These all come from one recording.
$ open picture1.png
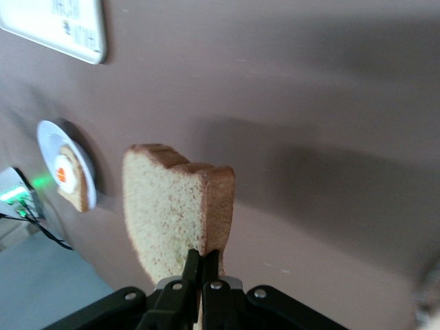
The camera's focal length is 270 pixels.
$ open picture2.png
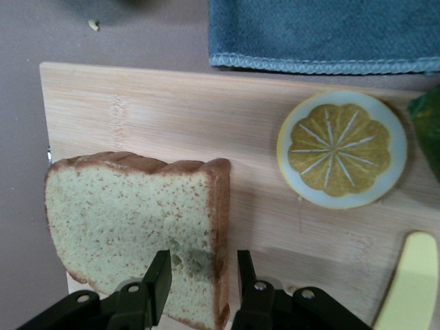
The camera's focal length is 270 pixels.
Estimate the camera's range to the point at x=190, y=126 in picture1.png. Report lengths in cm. 35 cm
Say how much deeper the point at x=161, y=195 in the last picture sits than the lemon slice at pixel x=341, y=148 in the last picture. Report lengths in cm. 3 cm
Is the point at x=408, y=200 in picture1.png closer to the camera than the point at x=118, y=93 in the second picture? no
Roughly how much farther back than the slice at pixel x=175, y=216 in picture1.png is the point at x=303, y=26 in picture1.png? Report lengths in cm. 6 cm
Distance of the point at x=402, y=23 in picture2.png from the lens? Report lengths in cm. 12 cm
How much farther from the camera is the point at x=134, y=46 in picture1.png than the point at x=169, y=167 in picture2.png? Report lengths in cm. 19 cm
